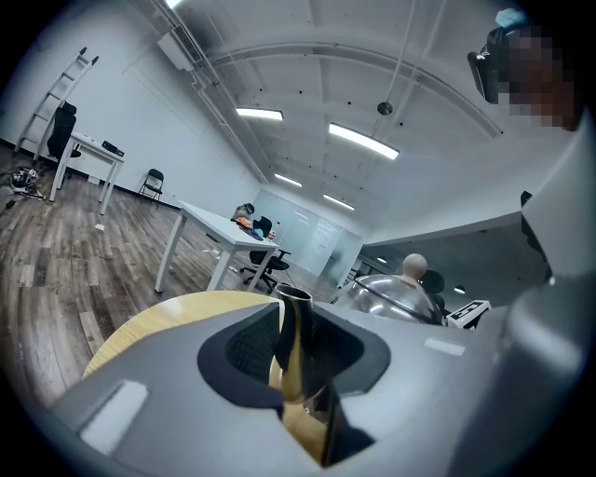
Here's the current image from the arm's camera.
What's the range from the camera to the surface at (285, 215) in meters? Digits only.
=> 5.95
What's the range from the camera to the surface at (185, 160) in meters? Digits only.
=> 3.00
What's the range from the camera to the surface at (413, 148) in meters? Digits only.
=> 2.16
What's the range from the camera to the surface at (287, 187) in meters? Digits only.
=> 6.08
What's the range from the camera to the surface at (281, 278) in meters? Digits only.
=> 3.19
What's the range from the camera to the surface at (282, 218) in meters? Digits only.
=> 5.95
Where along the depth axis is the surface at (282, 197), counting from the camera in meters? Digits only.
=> 6.04
